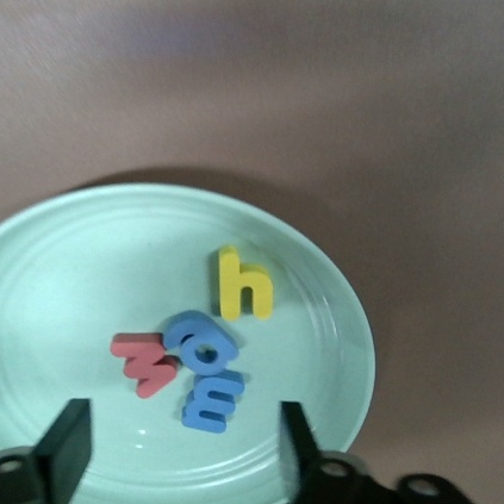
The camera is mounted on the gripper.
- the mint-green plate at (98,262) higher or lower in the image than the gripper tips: Higher.
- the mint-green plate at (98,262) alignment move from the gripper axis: 41 mm left, then 58 mm up.
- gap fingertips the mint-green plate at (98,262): 85 mm.
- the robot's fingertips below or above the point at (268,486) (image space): Above.
